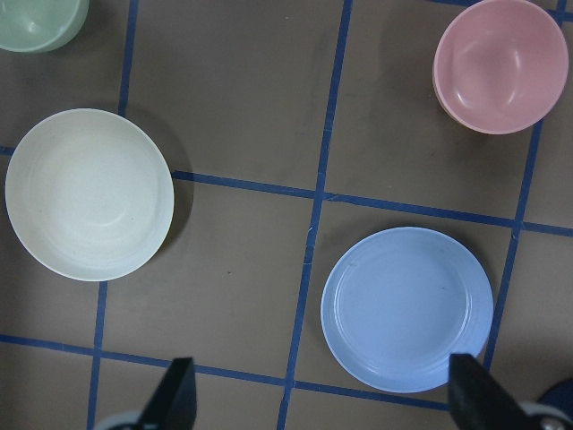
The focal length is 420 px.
The spot at pixel <62, 368> is at a depth of 538 millimeters.
distance from the blue plate near <407, 309> to the spot at pixel <72, 181> is roughly 436 millimeters
The picture puts the blue plate near <407, 309> at a depth of 511 millimeters.
